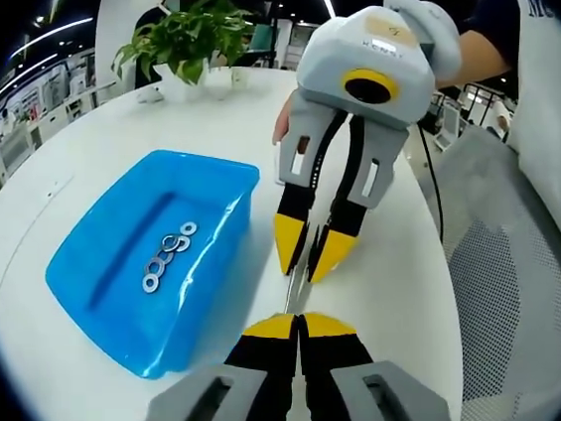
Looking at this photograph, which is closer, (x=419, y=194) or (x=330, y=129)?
(x=330, y=129)

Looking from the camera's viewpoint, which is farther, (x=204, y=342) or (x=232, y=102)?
(x=232, y=102)

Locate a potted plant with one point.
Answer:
[185, 35]

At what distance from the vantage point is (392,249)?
19.1cm

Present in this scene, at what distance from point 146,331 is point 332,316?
138mm

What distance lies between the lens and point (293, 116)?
5.16 inches

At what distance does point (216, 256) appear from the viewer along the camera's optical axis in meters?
0.129

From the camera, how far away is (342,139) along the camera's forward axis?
387 mm

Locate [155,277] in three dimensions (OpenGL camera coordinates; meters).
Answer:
(-0.099, -0.050, -0.137)

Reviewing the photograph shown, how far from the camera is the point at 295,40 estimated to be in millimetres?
4832

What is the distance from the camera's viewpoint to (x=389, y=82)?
0.068 m

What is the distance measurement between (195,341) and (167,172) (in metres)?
0.162

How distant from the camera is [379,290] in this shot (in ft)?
0.512

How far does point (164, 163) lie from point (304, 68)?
167 millimetres

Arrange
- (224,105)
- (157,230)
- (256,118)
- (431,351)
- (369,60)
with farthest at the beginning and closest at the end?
(224,105) → (256,118) → (157,230) → (431,351) → (369,60)

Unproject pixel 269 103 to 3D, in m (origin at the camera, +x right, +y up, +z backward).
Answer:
(-0.034, 0.295, -0.526)

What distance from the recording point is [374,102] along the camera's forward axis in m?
0.086

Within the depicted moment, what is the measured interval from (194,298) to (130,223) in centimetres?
11.8
